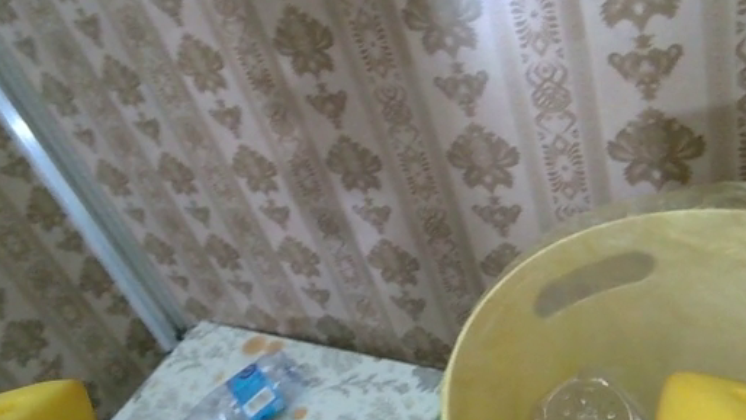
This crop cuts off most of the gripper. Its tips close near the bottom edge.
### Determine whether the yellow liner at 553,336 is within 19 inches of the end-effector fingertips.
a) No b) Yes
b

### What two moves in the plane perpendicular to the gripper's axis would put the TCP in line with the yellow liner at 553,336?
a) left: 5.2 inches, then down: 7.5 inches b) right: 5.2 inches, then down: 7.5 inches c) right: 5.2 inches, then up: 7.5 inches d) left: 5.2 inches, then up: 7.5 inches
b

